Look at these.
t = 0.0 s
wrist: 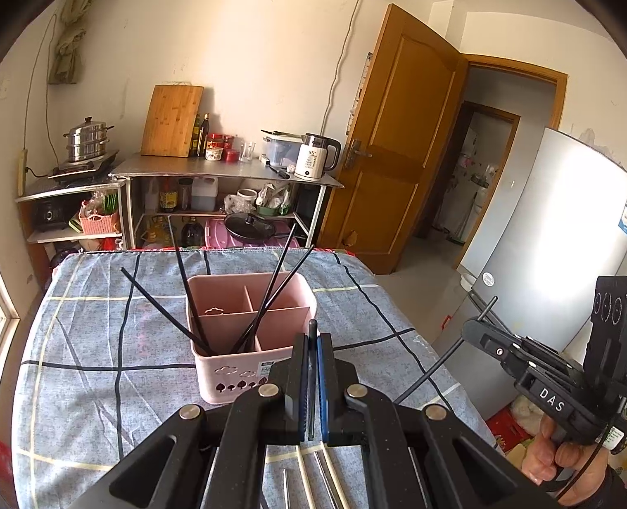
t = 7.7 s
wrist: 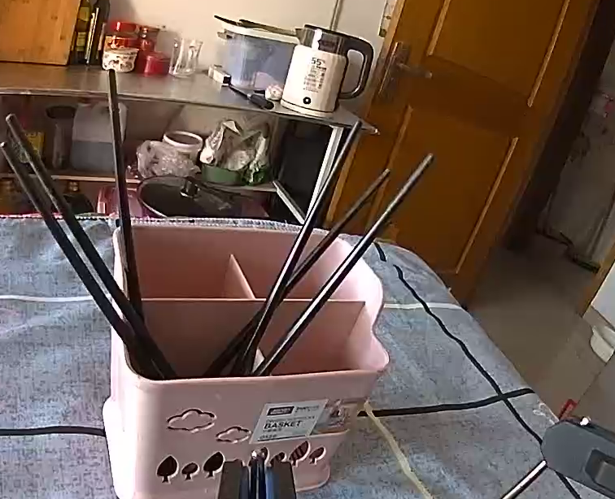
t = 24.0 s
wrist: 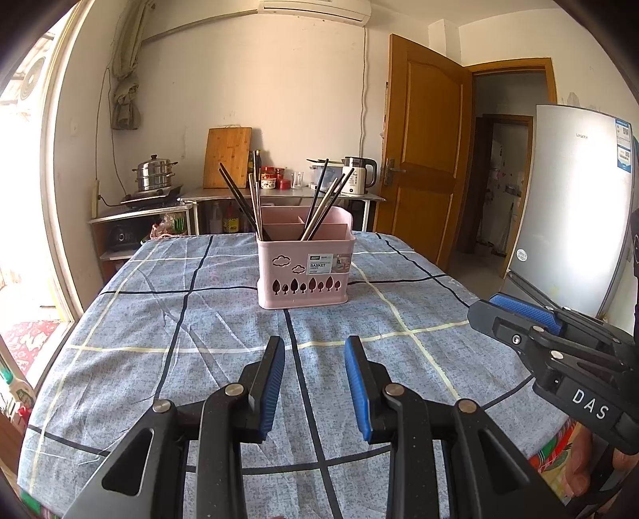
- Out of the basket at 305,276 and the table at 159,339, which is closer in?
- The table.
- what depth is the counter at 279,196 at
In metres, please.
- 1.284 m.
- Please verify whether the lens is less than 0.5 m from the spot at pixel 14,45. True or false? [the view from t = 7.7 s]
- False.
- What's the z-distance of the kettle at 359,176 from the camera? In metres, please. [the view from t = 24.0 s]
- 1.315 m.
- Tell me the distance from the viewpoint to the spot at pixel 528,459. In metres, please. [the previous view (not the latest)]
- 0.385 m.
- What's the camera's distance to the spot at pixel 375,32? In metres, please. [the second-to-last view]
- 1.711 m.
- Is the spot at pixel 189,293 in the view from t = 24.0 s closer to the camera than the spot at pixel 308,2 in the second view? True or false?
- True.
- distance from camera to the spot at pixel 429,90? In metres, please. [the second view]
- 1.496 m.
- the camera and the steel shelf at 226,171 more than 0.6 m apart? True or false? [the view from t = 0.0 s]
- True.
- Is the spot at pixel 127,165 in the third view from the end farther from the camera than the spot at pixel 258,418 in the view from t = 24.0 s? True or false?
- True.
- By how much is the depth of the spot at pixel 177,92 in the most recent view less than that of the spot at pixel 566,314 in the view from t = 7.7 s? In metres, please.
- 1.521 m.
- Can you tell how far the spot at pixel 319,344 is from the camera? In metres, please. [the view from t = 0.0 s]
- 0.109 m.
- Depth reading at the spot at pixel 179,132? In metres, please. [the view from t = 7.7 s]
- 1.590 m.
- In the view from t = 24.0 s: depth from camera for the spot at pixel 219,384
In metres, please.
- 0.234 m.
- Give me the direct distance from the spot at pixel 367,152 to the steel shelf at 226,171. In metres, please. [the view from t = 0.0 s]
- 0.815 m.
